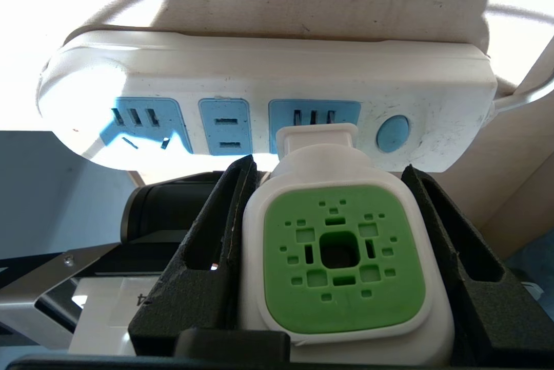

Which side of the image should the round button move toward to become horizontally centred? Left.
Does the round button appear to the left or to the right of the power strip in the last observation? Right.
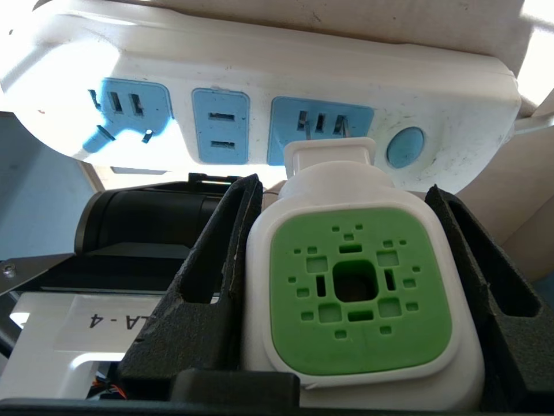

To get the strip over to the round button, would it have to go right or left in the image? Right.
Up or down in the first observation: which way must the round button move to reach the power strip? Up.
